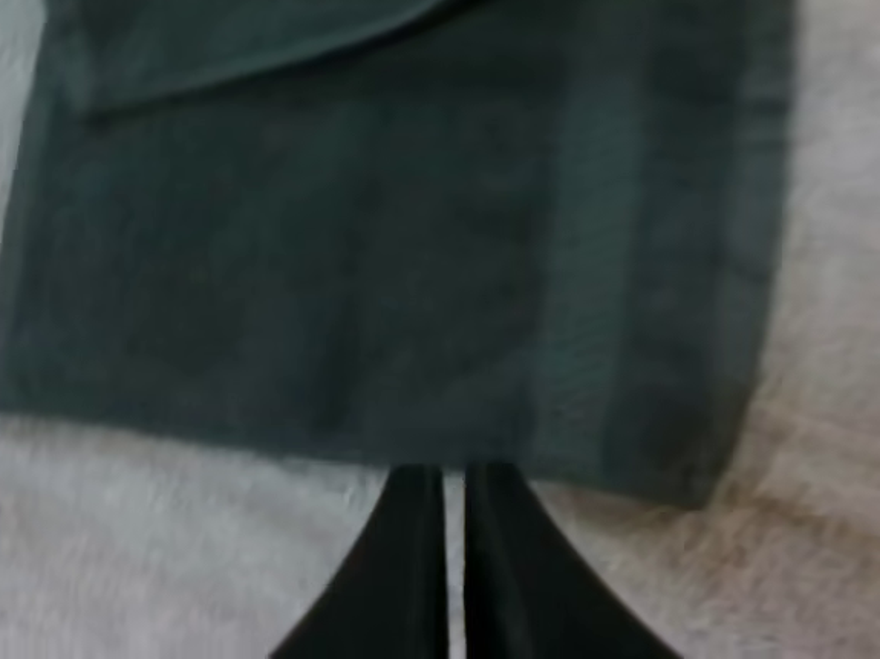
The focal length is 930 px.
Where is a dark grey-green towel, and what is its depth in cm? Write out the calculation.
Position in the image: (401, 193)
Edges: (24, 126), (781, 220)
Size in the image = √((781 - 24)² + (220 - 126)²) = 763 px
Physical size ≈ 27.4 cm
Depth = focal length · physical size / size in the image = 930 · 27.4 / 763 = 33.4 cm
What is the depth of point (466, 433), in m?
0.303
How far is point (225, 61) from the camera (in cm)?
34.5
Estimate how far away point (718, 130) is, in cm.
30.3
